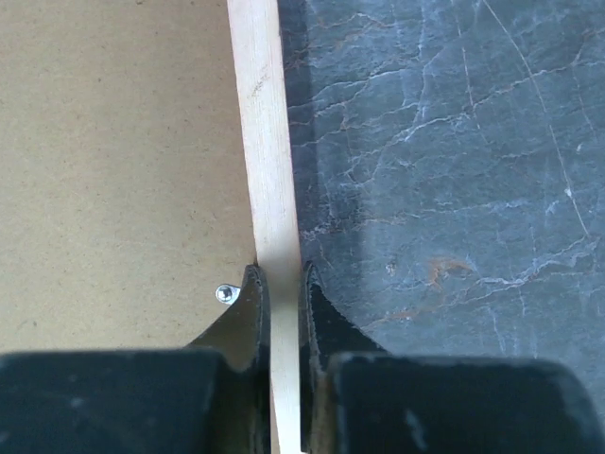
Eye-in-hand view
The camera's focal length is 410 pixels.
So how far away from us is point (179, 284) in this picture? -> Approx. 16.3 centimeters
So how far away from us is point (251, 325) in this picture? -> Approx. 8.8 centimeters
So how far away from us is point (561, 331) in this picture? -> Approx. 17.0 centimeters
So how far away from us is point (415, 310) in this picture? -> Approx. 16.7 centimeters
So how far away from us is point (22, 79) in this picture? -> Approx. 14.5 centimeters
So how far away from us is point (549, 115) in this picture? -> Approx. 15.0 centimeters
